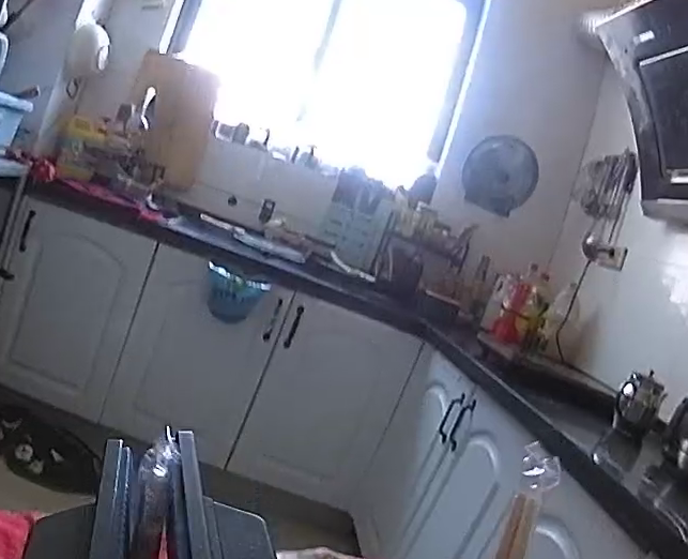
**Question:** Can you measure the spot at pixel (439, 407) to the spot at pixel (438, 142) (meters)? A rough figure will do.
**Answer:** 1.2

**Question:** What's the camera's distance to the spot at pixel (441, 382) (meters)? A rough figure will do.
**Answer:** 1.7

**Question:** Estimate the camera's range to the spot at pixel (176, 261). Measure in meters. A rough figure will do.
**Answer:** 1.8

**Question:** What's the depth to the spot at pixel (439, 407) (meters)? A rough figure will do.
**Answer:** 1.6

